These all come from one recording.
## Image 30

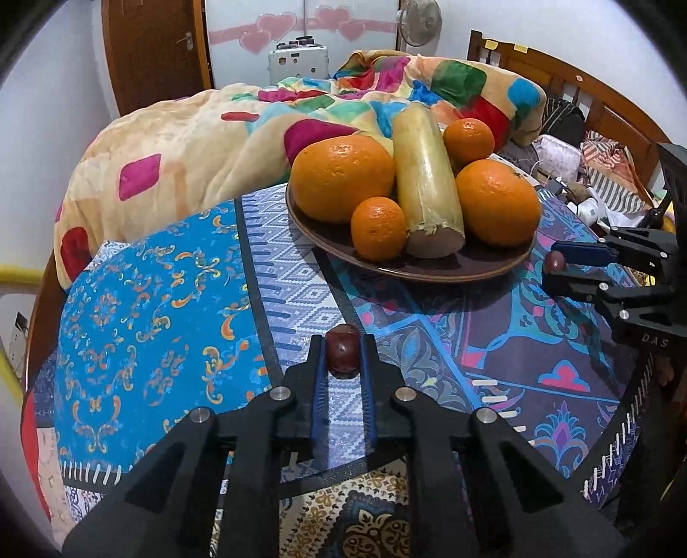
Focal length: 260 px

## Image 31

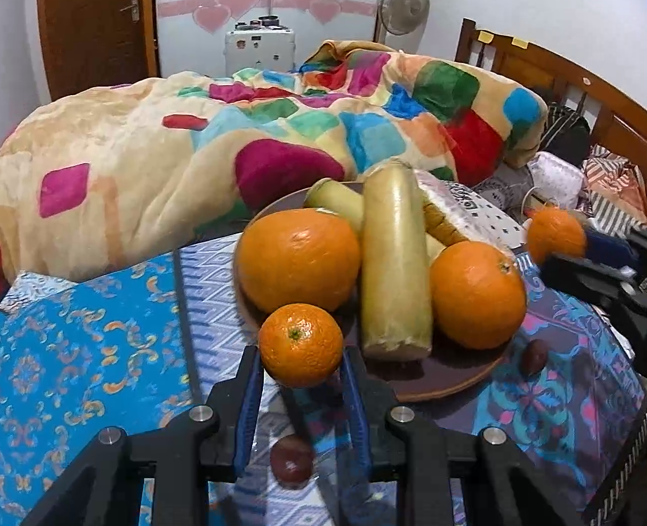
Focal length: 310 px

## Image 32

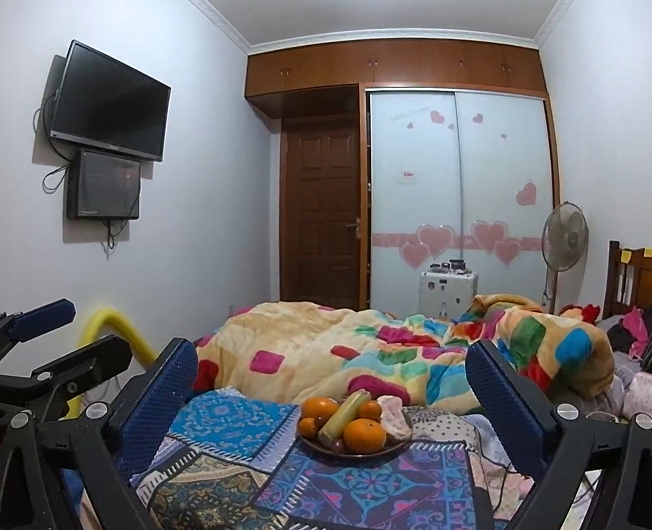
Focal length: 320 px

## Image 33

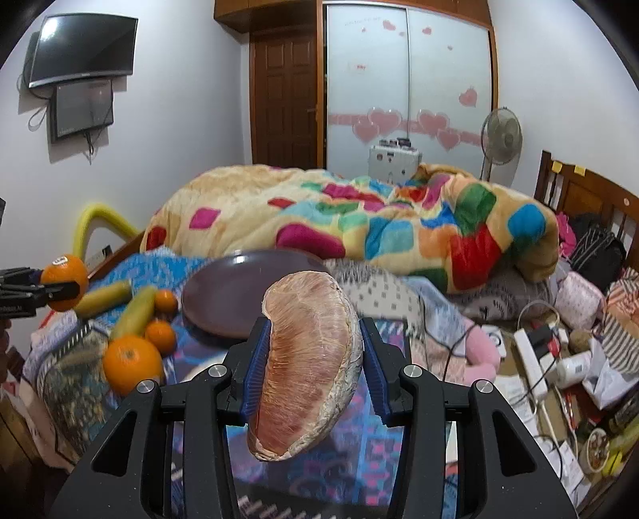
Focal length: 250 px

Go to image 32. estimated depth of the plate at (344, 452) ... 419 millimetres
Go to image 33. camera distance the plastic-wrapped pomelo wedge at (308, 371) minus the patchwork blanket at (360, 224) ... -489 millimetres
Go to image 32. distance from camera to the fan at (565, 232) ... 1519 millimetres
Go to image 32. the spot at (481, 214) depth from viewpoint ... 2128 millimetres
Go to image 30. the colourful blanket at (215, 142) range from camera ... 363 millimetres
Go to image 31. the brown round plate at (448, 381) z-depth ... 139 millimetres
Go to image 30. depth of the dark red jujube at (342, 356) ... 116 millimetres
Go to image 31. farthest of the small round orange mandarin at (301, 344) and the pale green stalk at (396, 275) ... the pale green stalk
